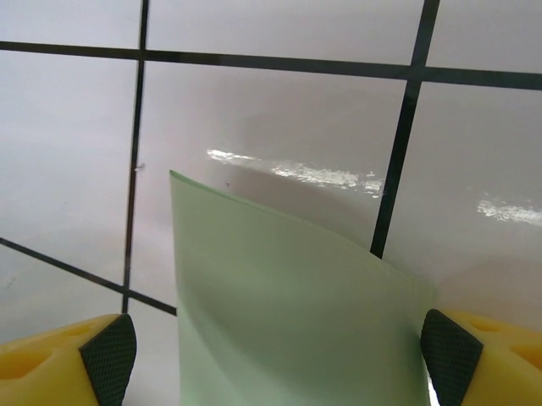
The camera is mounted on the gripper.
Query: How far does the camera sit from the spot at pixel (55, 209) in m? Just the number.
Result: 0.160
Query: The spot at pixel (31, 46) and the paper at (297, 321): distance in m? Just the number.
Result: 0.169
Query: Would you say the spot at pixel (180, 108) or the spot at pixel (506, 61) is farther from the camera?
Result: spot at pixel (180, 108)
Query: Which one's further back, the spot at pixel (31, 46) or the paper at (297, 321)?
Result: spot at pixel (31, 46)
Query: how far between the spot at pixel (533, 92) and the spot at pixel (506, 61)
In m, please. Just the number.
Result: 0.010
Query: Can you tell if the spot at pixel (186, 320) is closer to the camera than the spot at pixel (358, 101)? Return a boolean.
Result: false
